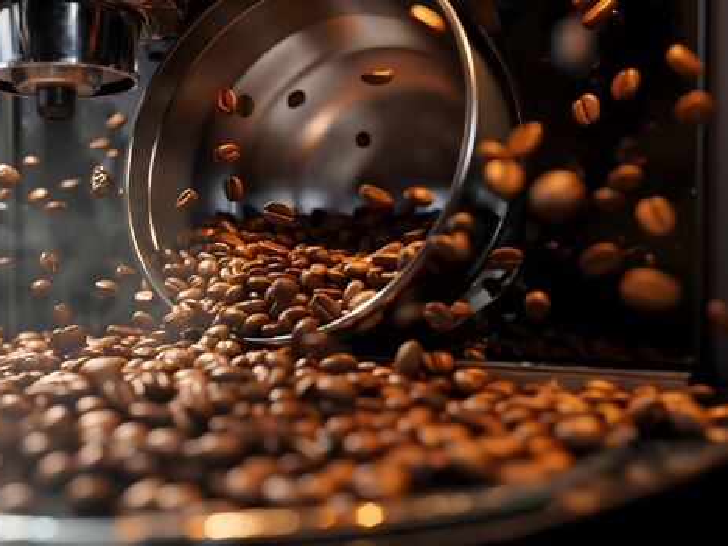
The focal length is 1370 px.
Straight-line distance, the spot at (439, 167) to the coffee bean near (649, 290): 65 mm.
Taking depth into account, the spot at (321, 100) and the spot at (273, 178) are 21 mm apart.
The coffee bean near (649, 290) sits 244 mm from the camera.
The camera is separated from the spot at (539, 25) by 272 mm.
The camera is separated from the spot at (321, 100) by 319 mm.
The spot at (273, 178) is at a depth of 322 mm.
The estimated depth of the spot at (439, 167) from the camera is 295 mm.
